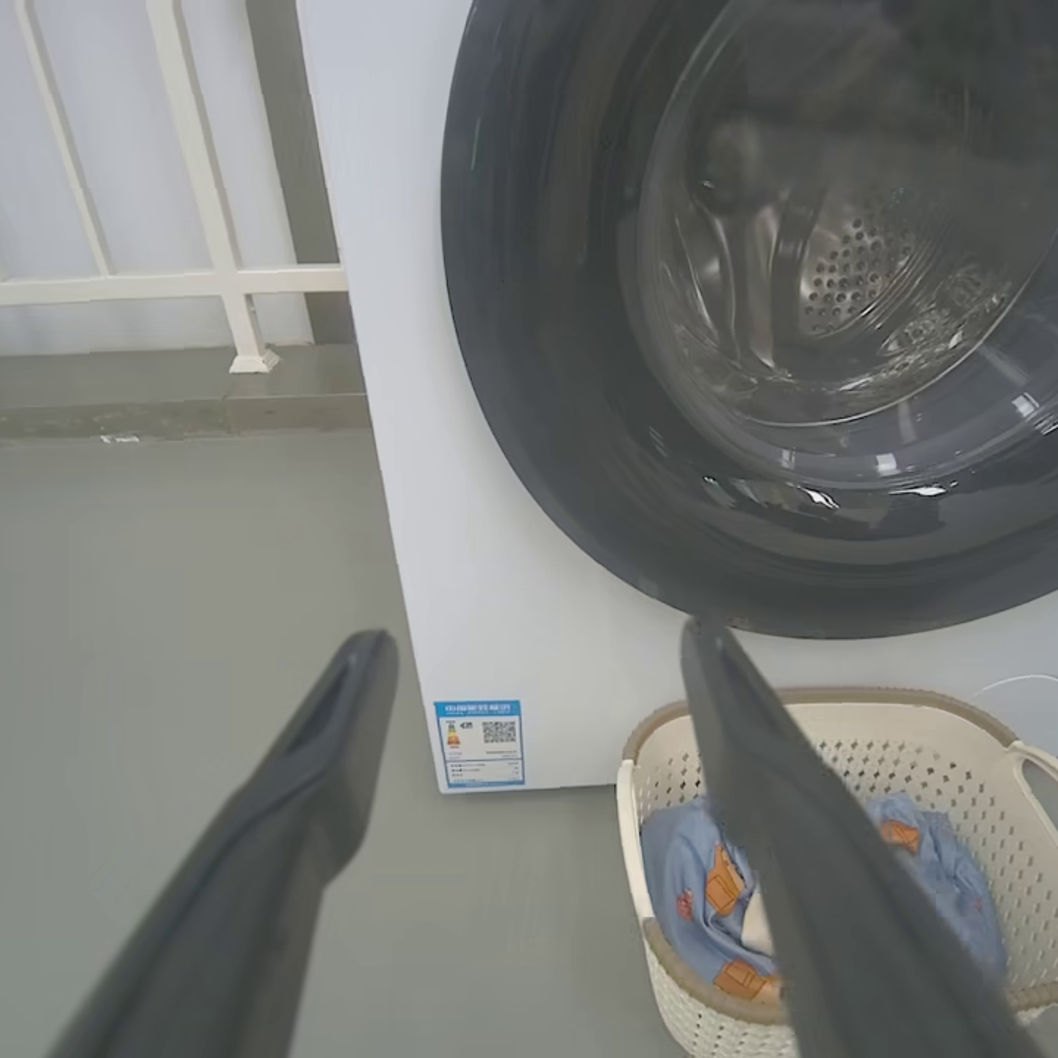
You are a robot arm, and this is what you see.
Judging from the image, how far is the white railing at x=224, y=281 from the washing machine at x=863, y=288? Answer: 87.0 cm
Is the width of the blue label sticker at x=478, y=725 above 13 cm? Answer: No
